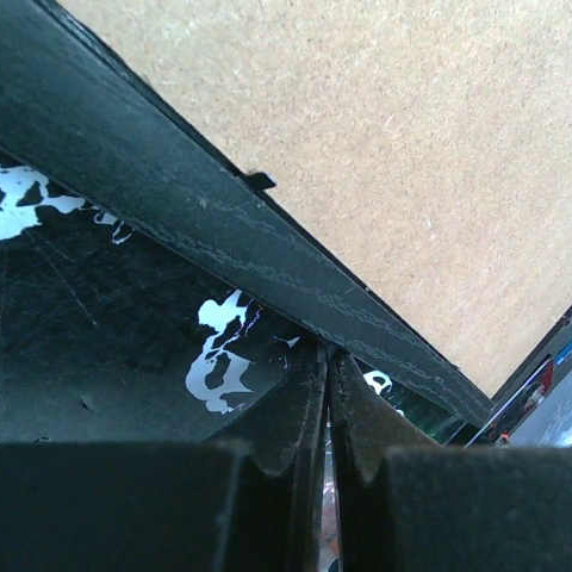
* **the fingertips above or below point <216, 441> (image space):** above
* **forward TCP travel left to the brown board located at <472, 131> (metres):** 0.028
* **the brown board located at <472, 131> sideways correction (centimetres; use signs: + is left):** -3.6
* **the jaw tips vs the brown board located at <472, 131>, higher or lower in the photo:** lower
